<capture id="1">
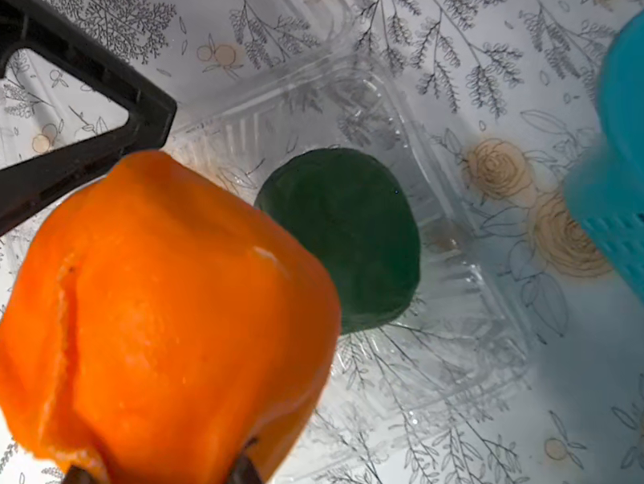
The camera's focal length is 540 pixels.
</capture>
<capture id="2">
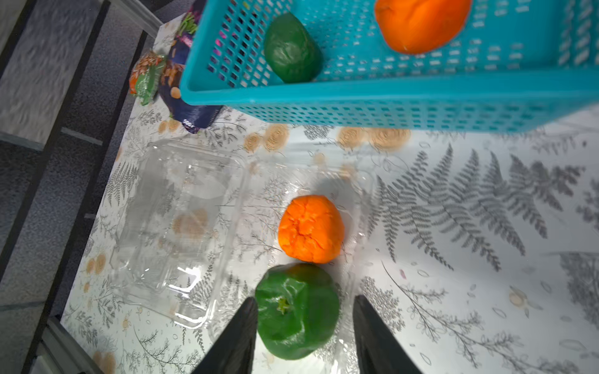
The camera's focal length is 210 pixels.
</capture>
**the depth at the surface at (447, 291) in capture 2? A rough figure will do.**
17 cm

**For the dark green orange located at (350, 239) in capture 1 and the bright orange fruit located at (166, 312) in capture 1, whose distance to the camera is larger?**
the dark green orange

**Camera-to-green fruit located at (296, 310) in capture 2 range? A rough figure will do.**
16 cm

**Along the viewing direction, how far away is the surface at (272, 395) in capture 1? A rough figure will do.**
9 cm

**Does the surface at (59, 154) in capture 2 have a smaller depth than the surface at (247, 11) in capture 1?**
nope

